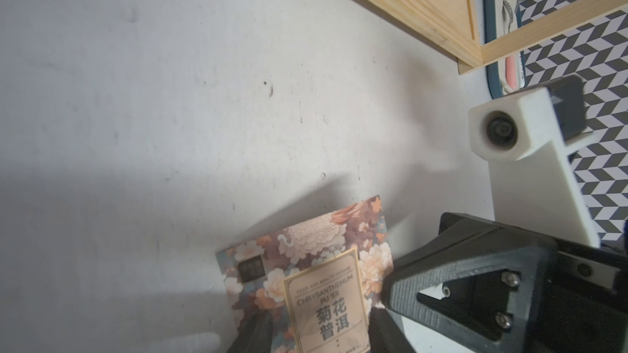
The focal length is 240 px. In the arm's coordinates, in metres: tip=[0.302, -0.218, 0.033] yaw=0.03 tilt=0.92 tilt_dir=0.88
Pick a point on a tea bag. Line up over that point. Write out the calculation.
Tea bag: at (320, 284)
Going straight down, the gripper lands at: (292, 308)
Offset right in the picture ~ 0.014 m
Offset up in the picture ~ 0.008 m
Picture right, in the arm's axes = (cos(yaw), sin(yaw)) = (cos(0.03), sin(0.03)) = (1.000, 0.030)
Picture up, in the arm's axes = (-sin(yaw), cos(yaw)) = (-0.030, 1.000)
Move = offset right * picture right + offset up * picture up = 0.014 * (1.000, 0.030) + 0.008 * (-0.030, 1.000) = (0.014, 0.008) m
Goal = tip + move = (0.302, -0.218) + (0.014, 0.008) = (0.316, -0.210) m
Distance to move = sqrt(0.014**2 + 0.008**2) = 0.016 m
Lined up already (within 0.02 m)? 0.016 < 0.02, so yes
